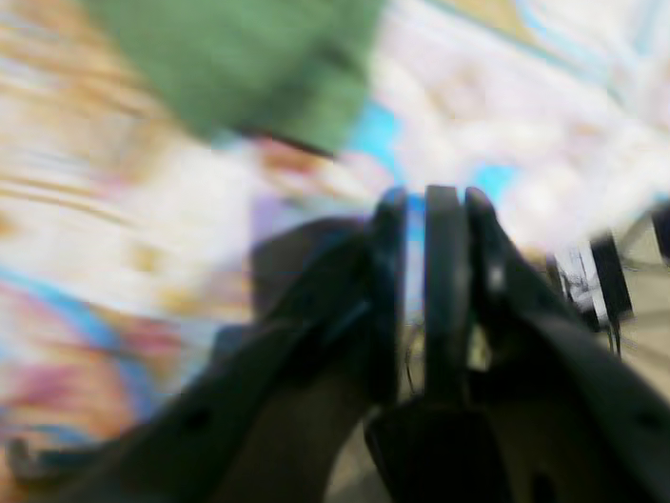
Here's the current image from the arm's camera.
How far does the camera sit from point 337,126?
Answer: 12.3 centimetres
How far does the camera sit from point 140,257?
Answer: 13.3 centimetres
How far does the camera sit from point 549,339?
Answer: 7.0 centimetres
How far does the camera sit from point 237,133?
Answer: 12.5 centimetres
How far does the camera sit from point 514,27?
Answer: 11.6 centimetres
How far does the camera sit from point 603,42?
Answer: 11.6 centimetres
